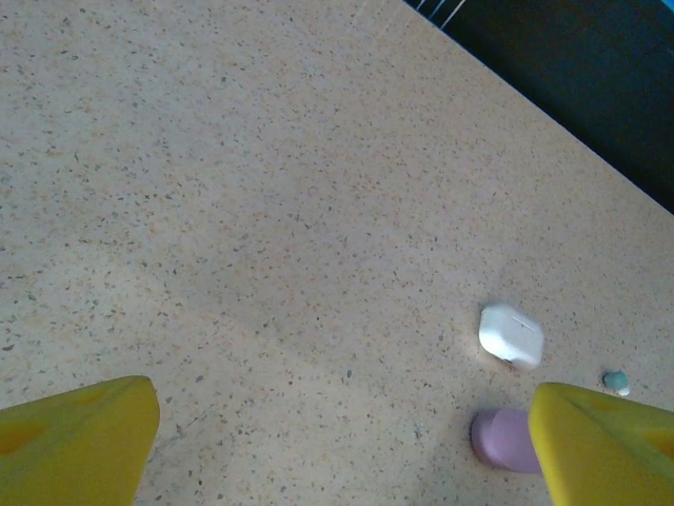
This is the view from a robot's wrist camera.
* **the closed white case located at (513, 335) depth:** 32.0 cm
* **true distance the closed white case located at (513, 335) to the teal earbud located at (616, 381):** 13.9 cm
* **dist the purple case located at (504, 439) to point (284, 400):** 15.4 cm
* **more remote of point (561, 311) and the purple case located at (504, 439):** Point (561, 311)
* **the teal earbud located at (616, 381) distance from lens:** 37.2 cm
